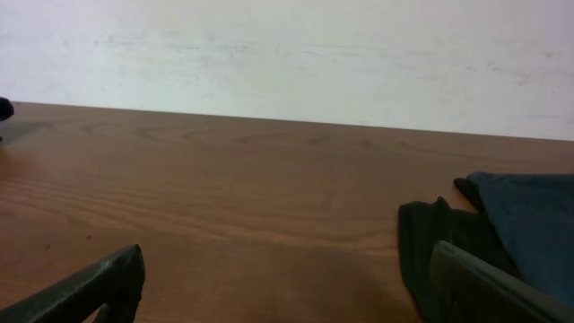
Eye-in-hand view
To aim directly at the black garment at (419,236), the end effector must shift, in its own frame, down.
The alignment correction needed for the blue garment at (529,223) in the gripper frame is 11.1 in to the right and 5.3 in down.
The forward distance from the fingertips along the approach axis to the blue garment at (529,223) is 8.0 in.
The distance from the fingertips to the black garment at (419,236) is 11.2 in.
